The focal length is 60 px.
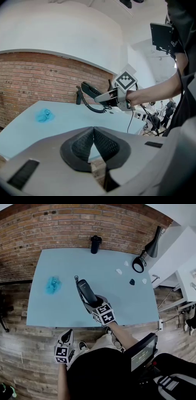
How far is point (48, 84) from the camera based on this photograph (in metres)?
0.63

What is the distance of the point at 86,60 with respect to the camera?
743 millimetres

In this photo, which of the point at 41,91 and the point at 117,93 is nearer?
the point at 117,93

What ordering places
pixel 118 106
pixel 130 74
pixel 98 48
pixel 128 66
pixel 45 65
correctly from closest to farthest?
pixel 130 74 → pixel 118 106 → pixel 45 65 → pixel 98 48 → pixel 128 66

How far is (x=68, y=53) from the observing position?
57.5 cm

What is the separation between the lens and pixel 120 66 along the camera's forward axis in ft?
3.50

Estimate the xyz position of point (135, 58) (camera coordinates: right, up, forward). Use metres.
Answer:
(0.906, 0.911, 1.069)

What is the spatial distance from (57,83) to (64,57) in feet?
1.32

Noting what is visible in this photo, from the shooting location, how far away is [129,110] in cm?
21.7

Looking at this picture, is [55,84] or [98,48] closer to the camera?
[55,84]

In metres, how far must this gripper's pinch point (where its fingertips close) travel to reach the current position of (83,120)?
0.38

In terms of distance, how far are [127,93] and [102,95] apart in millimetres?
99

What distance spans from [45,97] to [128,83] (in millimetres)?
955

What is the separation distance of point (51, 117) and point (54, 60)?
786 millimetres

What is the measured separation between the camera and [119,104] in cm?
23.3

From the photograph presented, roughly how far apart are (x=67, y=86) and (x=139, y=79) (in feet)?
7.00

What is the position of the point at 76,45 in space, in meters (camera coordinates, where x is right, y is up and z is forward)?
(-0.286, 0.744, 0.597)

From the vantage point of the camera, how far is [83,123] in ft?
1.30

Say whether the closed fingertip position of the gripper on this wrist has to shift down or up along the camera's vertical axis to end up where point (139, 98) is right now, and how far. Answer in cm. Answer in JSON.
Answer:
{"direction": "up", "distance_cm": 4.7}

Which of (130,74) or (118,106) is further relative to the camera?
(118,106)

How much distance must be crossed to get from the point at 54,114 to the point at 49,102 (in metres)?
0.40

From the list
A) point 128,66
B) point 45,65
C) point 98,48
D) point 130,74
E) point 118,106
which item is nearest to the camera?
point 130,74

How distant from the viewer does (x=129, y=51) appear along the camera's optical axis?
938mm

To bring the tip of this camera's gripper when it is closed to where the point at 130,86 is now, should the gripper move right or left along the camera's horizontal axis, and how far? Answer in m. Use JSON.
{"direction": "right", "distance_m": 0.117}

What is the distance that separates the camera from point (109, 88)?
3.238ft

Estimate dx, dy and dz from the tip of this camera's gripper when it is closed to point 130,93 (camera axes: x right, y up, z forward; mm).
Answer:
(132, 67, 106)

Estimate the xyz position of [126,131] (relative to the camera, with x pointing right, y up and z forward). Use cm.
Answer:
(21.8, -25.5, 38.3)
